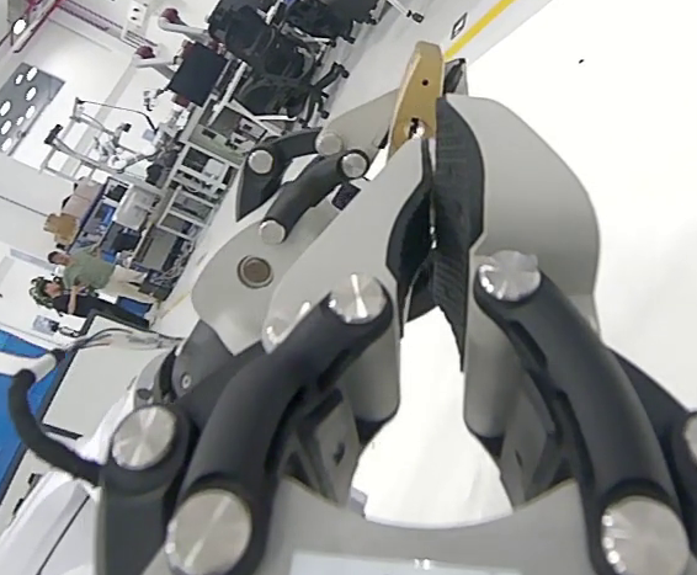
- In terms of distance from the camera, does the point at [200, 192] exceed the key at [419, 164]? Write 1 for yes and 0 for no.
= 1
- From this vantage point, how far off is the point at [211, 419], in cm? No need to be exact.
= 9
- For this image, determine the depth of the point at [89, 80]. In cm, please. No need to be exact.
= 700
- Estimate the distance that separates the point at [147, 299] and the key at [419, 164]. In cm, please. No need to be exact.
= 718
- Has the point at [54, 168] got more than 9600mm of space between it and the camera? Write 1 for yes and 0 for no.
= 0
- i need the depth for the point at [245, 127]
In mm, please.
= 5344
